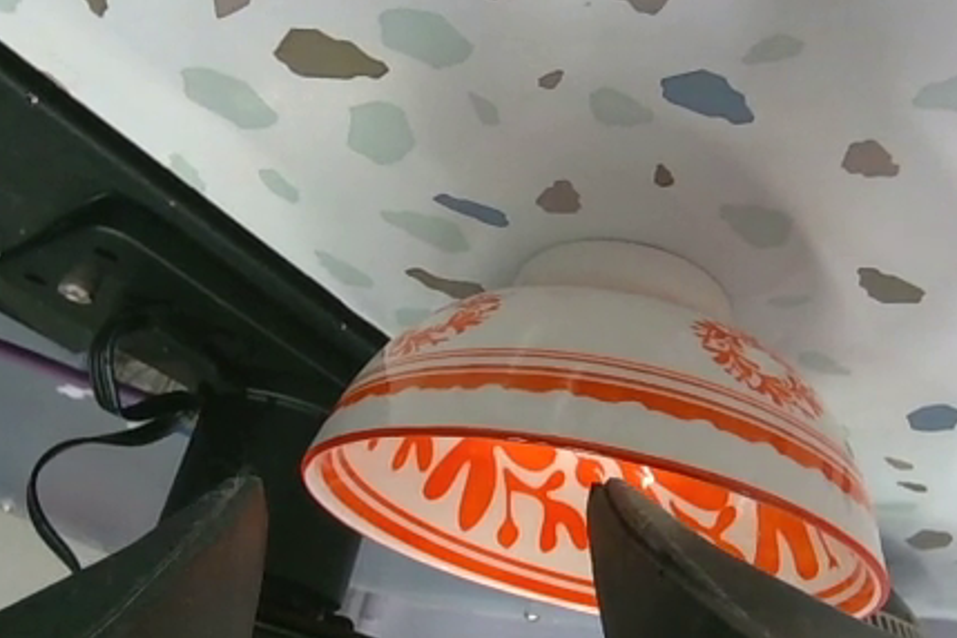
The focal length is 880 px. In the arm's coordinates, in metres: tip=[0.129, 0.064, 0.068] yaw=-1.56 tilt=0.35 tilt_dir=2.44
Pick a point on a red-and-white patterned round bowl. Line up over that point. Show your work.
Red-and-white patterned round bowl: pixel (607, 366)
Where the gripper would land: (466, 311)
Offset right in the picture ≈ 0.025 m
Offset up in the picture ≈ 0.019 m (measured in the arm's xy plane; from this camera angle, the point appears below the landing spot)
Picture right, in the arm's axes = (cos(yaw), sin(yaw)) = (cos(-1.56), sin(-1.56)) = (0.011, -1.000)
Picture up, in the arm's axes = (-sin(yaw), cos(yaw)) = (1.000, 0.011)
Move = offset right × picture right + offset up × picture up = 0.025 × (0.011, -1.000) + 0.019 × (1.000, 0.011) = (0.019, -0.025) m
New position = tip + move = (0.129, 0.064) + (0.019, -0.025) = (0.148, 0.039) m
Distance to move = √(0.019² + (-0.025)²) = 0.031 m
Lined up to begin with (within 0.02 m)? 0.031 ≥ 0.02, so no
